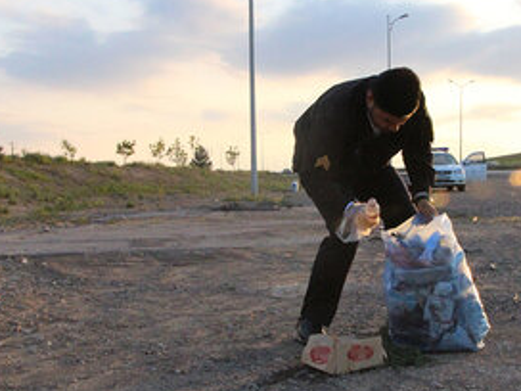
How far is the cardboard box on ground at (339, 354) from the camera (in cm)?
328.6
